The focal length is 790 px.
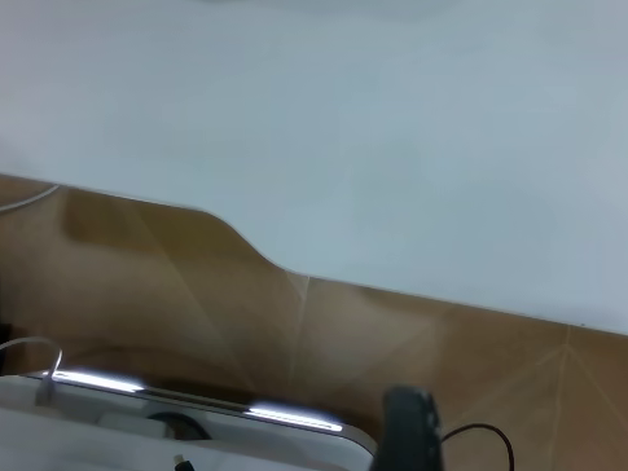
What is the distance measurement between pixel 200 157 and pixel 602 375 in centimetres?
57.0

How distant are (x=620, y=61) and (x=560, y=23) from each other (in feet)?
0.118

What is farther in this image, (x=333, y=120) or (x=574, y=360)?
(x=574, y=360)

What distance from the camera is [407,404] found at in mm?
117

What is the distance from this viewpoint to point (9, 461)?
522 mm

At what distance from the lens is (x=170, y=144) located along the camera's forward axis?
42.8 centimetres

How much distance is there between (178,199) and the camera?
0.426m

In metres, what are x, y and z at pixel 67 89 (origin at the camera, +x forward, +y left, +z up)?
(0.435, 0.135, 0.080)

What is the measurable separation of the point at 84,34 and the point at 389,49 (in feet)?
0.547

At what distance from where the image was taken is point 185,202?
426mm

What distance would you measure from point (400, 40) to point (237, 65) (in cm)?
8.8

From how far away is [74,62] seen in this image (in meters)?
0.435

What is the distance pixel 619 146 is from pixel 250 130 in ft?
0.625

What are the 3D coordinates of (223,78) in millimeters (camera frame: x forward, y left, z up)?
(425, 49, 85)

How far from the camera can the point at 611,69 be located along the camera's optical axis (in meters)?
0.401

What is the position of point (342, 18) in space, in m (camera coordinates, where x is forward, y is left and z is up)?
(0.418, -0.015, 0.115)

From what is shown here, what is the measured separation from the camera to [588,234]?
401 mm

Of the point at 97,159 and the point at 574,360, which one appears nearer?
the point at 97,159

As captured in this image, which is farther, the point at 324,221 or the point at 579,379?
the point at 579,379

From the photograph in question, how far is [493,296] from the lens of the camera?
1.335 feet

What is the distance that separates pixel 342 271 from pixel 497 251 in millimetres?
81
